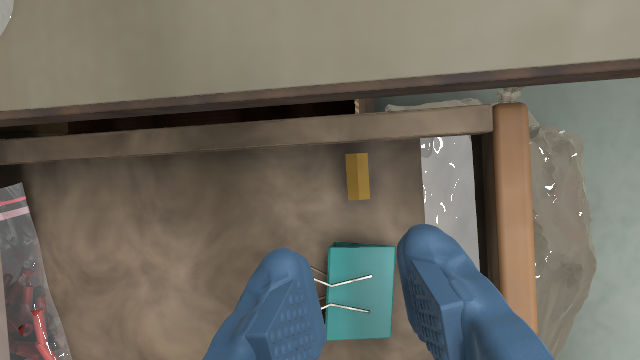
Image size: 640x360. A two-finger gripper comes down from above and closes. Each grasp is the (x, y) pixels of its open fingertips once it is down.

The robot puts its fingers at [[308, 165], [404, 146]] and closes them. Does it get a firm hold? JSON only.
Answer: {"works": true}

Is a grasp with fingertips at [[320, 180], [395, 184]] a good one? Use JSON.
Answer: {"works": true}

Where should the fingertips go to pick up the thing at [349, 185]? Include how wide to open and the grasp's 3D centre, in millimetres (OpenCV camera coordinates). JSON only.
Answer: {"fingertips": [[322, 176], [394, 176]], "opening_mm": 32, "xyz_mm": [17, -2, 263]}

